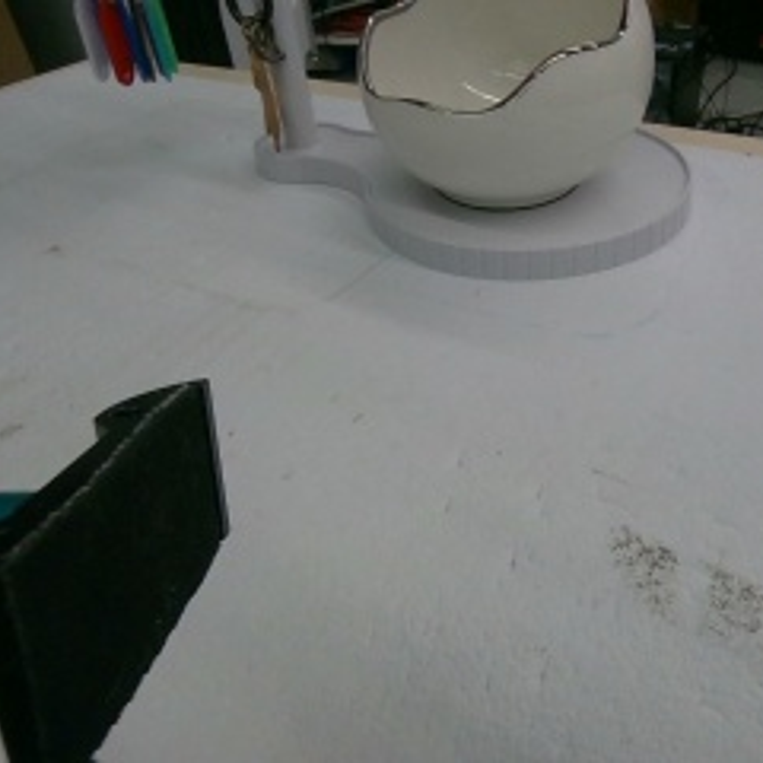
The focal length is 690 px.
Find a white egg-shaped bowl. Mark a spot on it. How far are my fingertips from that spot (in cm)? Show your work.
Where the fingertips would meet: pixel (521, 420), depth ≈ 11.2 cm
White egg-shaped bowl: pixel (478, 58), depth ≈ 35.9 cm
Forward = object depth - fingertip depth = 35.9 - 11.2 = 24.7 cm
Right of the fingertips ≈ -0.3 cm
Down from the fingertips ≈ -17.4 cm
Distance = sqrt(forward^2 + right^2 + down^2) = sqrt(24.7^2 + (-0.3)^2 + (-17.4)^2) = 30.2 cm
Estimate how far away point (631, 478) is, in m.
0.21
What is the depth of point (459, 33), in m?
0.35
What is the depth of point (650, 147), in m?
0.37
